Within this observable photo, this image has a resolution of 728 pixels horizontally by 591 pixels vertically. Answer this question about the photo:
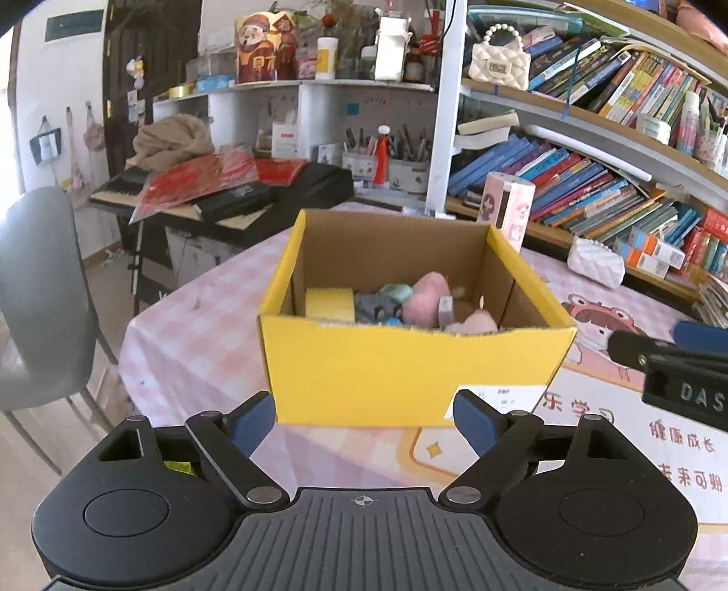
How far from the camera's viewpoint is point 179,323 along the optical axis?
0.375m

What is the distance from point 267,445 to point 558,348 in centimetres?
28.1

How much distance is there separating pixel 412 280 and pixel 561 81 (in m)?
0.567

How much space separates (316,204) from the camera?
71.8 centimetres

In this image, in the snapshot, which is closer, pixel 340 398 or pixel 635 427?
pixel 340 398

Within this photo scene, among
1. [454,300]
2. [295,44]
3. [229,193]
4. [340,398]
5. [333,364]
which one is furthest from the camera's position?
[295,44]

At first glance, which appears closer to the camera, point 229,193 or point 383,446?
point 383,446

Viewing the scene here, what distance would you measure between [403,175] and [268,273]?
21.91 inches

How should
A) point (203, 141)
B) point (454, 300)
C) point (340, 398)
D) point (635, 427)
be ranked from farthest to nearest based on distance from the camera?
point (203, 141) → point (454, 300) → point (635, 427) → point (340, 398)

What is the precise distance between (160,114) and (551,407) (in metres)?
1.544

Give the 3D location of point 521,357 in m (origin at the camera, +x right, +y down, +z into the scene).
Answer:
(0.119, 0.033, 0.239)

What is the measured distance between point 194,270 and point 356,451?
129.3 cm

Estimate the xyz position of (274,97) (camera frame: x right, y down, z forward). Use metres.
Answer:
(-0.338, -0.797, 1.033)

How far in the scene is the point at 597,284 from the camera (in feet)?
1.842

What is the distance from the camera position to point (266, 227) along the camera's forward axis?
2.009 feet

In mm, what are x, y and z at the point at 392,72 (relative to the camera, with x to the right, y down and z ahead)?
(53, -486, 554)

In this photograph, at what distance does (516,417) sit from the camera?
0.096 metres

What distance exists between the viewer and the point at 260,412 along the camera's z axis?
0.386 feet

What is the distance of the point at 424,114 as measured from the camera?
85.6cm

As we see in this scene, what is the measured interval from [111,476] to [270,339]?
166mm

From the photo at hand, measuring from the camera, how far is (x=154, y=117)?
40.36 inches

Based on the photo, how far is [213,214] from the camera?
1.981ft
